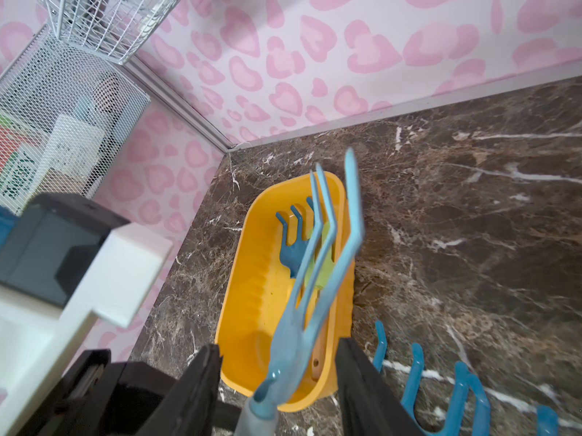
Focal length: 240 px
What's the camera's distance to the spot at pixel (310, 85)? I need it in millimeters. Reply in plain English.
In this image, the depth of the spot at pixel (310, 85) is roughly 431 mm.
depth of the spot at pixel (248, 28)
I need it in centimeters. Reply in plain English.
Relative to the camera, the spot at pixel (248, 28) sits at a depth of 37.9 cm.
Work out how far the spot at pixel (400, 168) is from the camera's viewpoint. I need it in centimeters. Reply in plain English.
From the lens, the spot at pixel (400, 168) is about 33.0 cm away.
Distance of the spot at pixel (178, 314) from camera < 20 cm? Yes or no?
no
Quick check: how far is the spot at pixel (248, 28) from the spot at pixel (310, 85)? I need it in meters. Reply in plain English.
The actual distance between the spot at pixel (248, 28) and the spot at pixel (310, 85) is close to 0.128 m.
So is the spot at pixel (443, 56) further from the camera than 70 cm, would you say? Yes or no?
no
